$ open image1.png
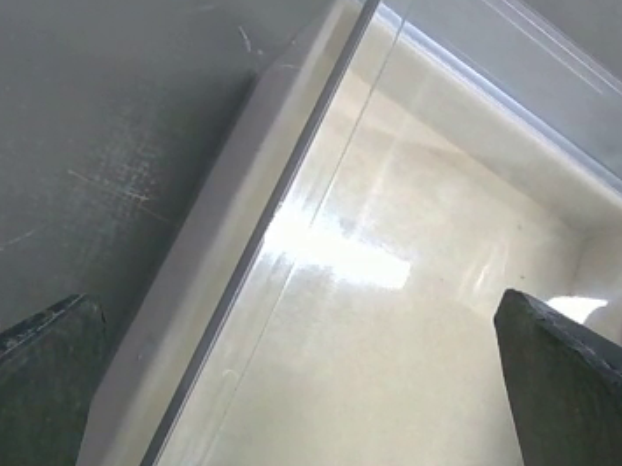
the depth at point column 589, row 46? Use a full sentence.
By my estimate, point column 589, row 46 is 34.1 cm from the camera.

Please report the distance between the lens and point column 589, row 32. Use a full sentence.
Point column 589, row 32 has a depth from the camera of 34.3 cm.

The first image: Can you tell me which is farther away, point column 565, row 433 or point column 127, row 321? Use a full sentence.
In terms of distance to the camera, between point column 565, row 433 and point column 127, row 321 the larger belongs to point column 127, row 321.

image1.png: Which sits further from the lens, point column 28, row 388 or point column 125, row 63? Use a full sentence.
Depth comparison of point column 125, row 63 and point column 28, row 388: the farther is point column 125, row 63.

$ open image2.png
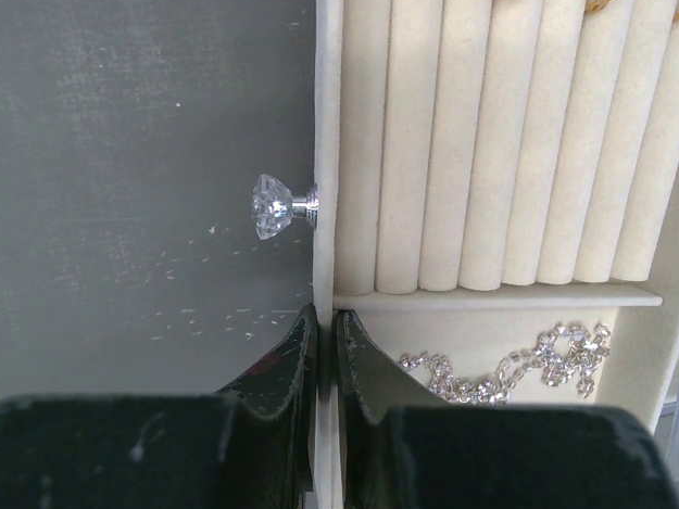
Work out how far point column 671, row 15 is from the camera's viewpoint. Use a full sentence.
Point column 671, row 15 lies at roughly 16.8 cm from the camera.

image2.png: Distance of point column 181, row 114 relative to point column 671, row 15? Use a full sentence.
Point column 671, row 15 and point column 181, row 114 sit about 20.1 cm from each other.

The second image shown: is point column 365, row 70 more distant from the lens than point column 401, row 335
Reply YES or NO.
NO

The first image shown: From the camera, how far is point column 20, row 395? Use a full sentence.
From where the picture was taken, point column 20, row 395 is about 10.7 cm away.

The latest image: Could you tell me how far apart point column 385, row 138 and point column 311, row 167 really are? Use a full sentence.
Point column 385, row 138 and point column 311, row 167 sit about 3.9 cm from each other.

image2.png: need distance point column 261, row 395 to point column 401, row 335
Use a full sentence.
The Euclidean distance from point column 261, row 395 to point column 401, row 335 measures 13.7 cm.

